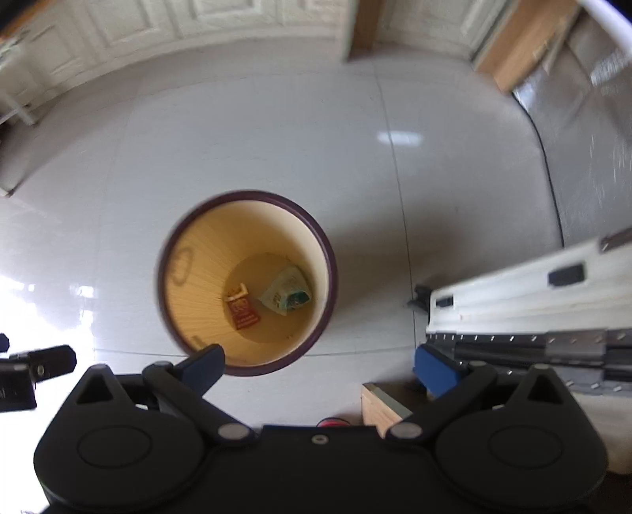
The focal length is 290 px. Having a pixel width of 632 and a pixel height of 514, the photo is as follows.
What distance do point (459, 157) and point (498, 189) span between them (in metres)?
0.146

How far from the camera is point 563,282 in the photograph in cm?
21.0

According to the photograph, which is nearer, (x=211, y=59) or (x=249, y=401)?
(x=249, y=401)

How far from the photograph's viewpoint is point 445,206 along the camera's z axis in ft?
2.234

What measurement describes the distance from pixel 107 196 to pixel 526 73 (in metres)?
1.401

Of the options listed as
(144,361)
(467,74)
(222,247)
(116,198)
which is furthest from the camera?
(467,74)

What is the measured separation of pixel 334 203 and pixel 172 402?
2.066 feet

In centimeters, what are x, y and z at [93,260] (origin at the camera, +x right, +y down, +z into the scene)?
(-59.9, -3.7, 59.8)

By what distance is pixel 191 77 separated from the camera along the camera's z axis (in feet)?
2.333

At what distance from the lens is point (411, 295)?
63.6cm

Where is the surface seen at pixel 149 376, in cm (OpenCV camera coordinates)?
(-5.5, 3.2, 7.7)

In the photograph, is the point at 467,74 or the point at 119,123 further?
the point at 467,74

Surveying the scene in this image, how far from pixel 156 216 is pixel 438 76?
3.175 ft

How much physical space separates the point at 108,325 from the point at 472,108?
1.226 m

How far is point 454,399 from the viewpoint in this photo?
0.068 m

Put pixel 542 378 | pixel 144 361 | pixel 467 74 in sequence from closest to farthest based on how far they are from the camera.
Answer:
pixel 542 378 < pixel 144 361 < pixel 467 74

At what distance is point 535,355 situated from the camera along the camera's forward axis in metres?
0.244

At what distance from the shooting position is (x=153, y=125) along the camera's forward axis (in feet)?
2.208

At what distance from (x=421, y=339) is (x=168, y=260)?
527 mm

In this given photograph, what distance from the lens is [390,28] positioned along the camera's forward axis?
2.348 feet

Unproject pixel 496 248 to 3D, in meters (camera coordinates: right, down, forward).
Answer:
(0.455, -0.069, 0.673)

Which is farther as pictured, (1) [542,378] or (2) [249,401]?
(2) [249,401]

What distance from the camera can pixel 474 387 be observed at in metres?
0.073
